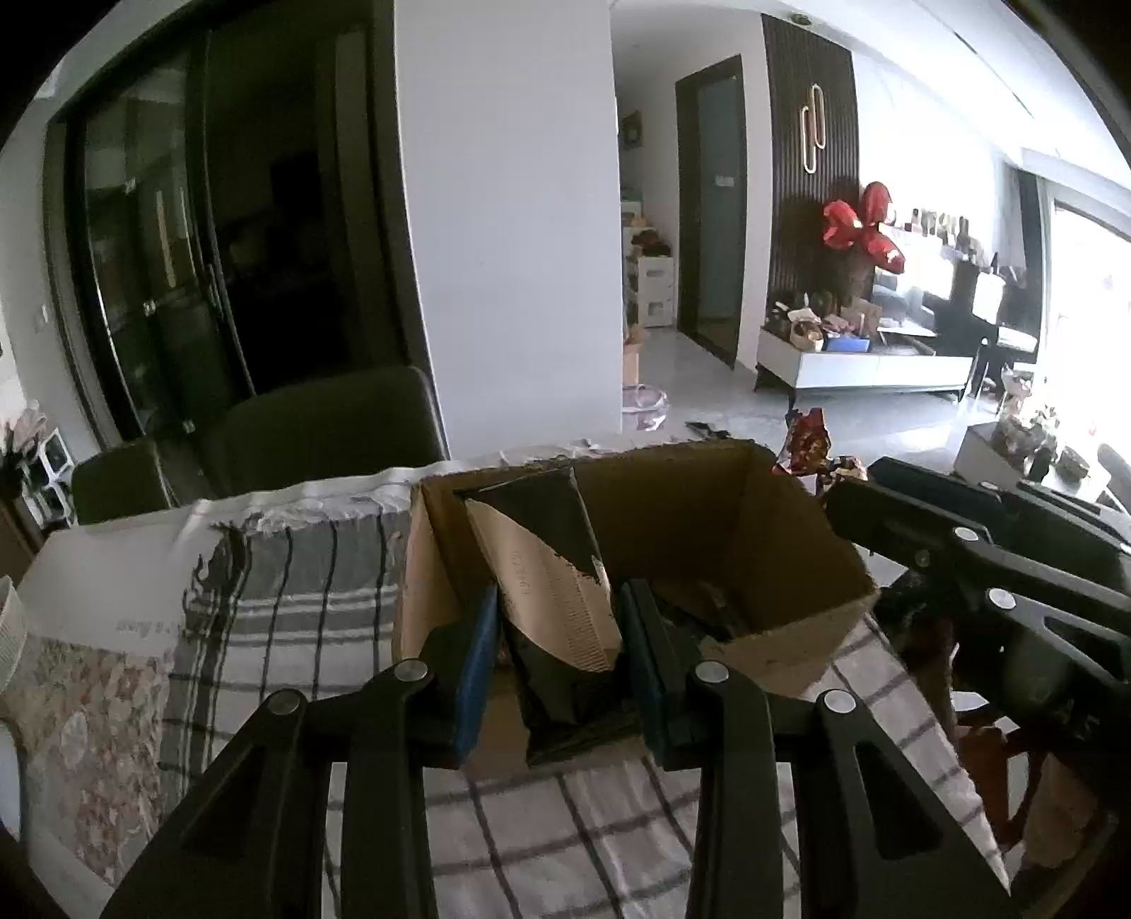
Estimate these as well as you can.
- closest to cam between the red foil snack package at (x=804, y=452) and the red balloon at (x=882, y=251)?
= red foil snack package
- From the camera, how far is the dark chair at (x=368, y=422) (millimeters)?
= 570
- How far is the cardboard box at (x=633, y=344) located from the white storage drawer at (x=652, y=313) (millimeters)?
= 1764
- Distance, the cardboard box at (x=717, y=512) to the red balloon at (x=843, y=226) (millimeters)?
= 2405
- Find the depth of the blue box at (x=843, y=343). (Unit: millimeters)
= 1816
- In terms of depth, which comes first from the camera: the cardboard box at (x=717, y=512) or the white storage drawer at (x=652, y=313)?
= cardboard box
